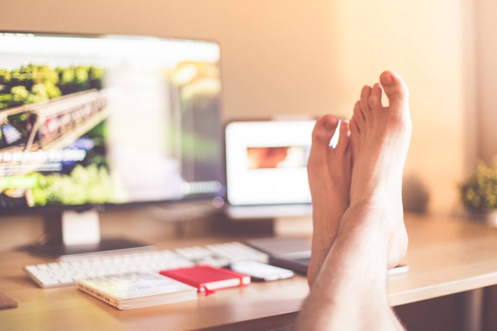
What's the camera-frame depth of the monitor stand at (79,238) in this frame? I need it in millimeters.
Around 1528 millimeters.

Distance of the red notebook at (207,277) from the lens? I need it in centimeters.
That's 125.7 centimeters.

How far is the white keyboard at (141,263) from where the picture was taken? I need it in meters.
Roughly 1.358 meters from the viewpoint.

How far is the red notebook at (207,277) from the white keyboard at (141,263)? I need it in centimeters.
The distance is about 15.3 centimeters.

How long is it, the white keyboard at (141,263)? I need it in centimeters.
39.8 centimeters or so.

